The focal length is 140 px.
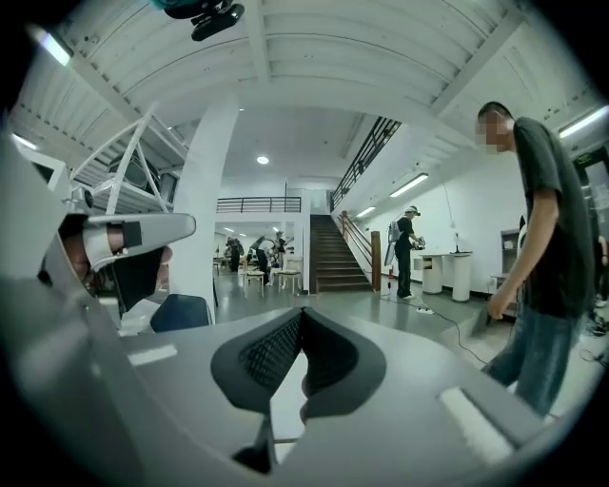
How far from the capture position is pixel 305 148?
5.255m

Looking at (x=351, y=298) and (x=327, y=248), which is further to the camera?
(x=327, y=248)

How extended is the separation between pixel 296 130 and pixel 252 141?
1.710m

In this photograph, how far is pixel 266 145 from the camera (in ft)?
16.135

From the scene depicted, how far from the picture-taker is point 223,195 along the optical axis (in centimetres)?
637.9

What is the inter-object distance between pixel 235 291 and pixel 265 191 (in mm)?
5253

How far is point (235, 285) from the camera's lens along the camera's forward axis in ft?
10.050

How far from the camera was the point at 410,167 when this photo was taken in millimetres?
2329

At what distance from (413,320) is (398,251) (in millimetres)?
1193

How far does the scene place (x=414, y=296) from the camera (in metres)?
1.995

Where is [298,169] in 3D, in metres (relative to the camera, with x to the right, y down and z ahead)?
(-0.329, -3.278, 6.409)

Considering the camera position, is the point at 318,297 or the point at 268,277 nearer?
the point at 318,297

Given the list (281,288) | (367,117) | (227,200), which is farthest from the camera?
(227,200)

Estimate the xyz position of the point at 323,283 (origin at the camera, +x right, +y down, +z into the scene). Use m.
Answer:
(0.352, 0.888, 2.781)

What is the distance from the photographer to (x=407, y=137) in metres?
1.620

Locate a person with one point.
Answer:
(542, 238)

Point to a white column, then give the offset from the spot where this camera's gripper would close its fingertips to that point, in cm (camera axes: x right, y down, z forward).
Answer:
(206, 209), offset (-70.6, -26.6, 80.2)

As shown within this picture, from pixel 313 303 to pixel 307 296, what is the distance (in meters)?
0.375

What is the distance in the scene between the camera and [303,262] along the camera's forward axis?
2885 mm
